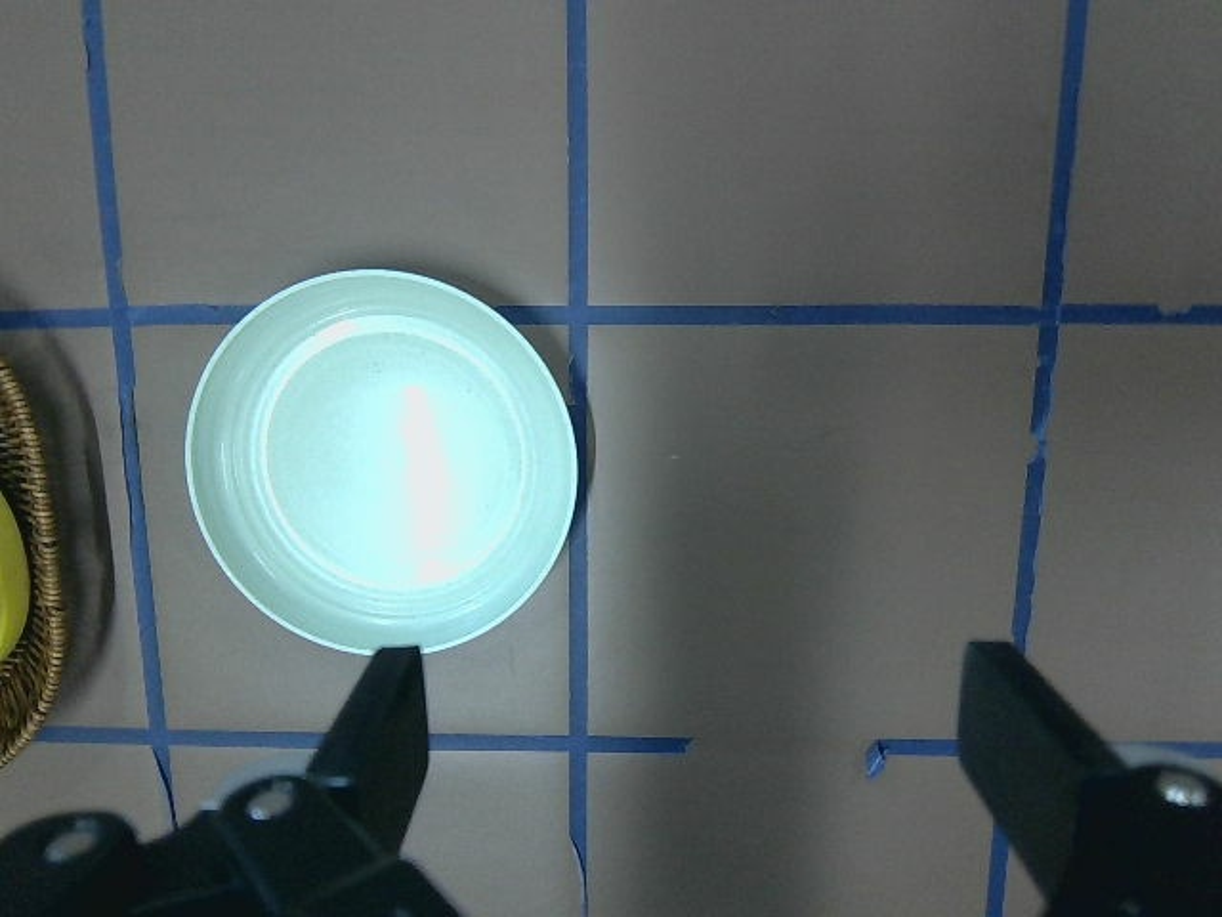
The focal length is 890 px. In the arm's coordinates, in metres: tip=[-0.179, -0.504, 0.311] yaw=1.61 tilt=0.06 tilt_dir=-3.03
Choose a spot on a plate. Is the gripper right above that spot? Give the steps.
Plate: at (384, 453)
Where the gripper would land: (665, 440)
Error right in the image ≈ -0.146 m
Error up in the image ≈ -0.003 m
Image right, in the arm's axes = (cos(yaw), sin(yaw)) = (cos(1.61), sin(1.61)) = (-0.039, 0.999)
Image up, in the arm's axes = (-sin(yaw), cos(yaw)) = (-0.999, -0.039)
Move = error right × image right + error up × image up = -0.146 × (-0.039, 0.999) + (-0.003) × (-0.999, -0.039) = (0.009, -0.146) m
Target = tip + move = (-0.179, -0.504) + (0.009, -0.146) = (-0.170, -0.650) m
Length of the move = √(0.009² + (-0.146)²) = 0.146 m
Lined up (within 0.02 m)? 0.146 ≥ 0.02, so no
